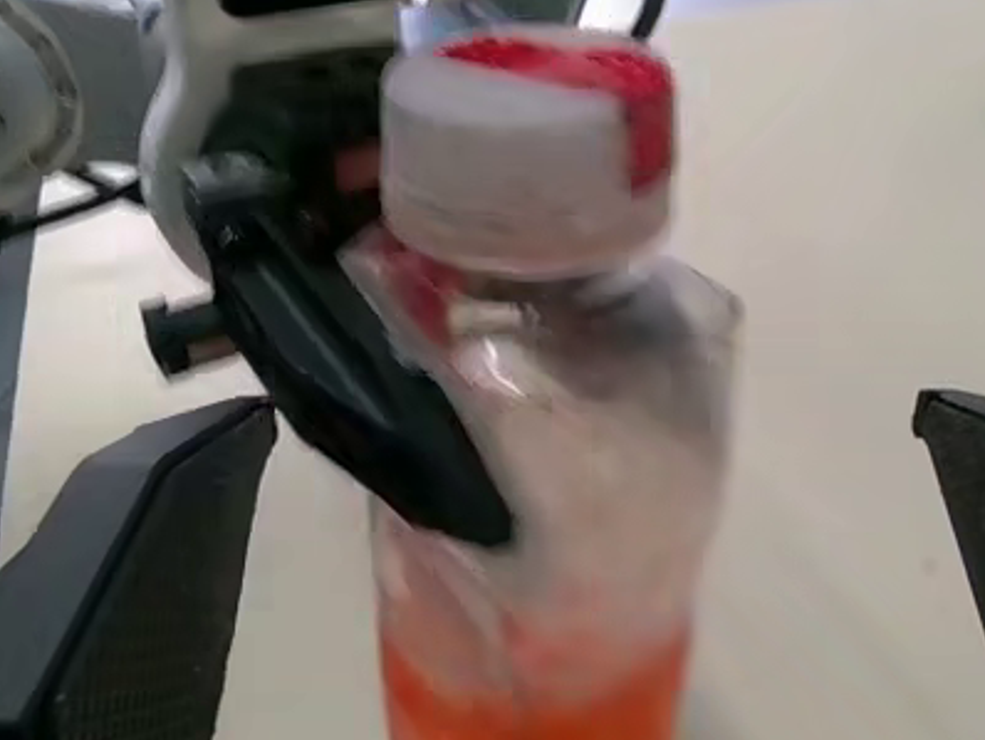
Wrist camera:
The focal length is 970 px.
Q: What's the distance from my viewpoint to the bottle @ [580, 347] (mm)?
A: 135
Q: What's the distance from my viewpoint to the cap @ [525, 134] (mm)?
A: 120
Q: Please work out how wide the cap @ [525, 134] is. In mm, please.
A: 40
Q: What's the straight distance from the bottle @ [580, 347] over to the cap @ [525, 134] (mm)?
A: 32
